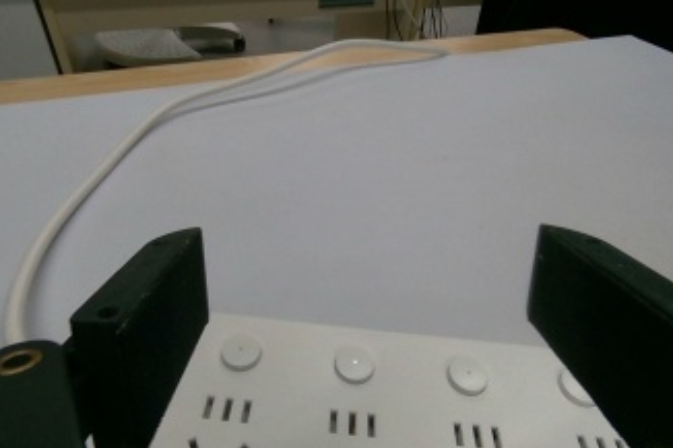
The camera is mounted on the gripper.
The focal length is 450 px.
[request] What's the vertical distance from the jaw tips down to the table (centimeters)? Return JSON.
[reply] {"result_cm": 9.7}
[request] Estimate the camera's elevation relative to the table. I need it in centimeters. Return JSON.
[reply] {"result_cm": 17.7}
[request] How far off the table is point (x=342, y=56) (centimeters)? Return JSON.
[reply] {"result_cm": 0.0}
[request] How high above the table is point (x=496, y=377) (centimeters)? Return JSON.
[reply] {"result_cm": 3.0}
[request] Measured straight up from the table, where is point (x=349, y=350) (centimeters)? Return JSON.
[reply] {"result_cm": 3.3}
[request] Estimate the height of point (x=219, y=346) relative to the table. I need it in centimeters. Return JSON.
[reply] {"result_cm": 3.1}
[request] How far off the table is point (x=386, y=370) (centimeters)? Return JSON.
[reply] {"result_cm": 3.0}
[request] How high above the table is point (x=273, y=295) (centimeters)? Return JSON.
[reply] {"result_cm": 0.0}
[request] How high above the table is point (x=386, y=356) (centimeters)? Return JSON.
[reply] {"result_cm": 3.0}
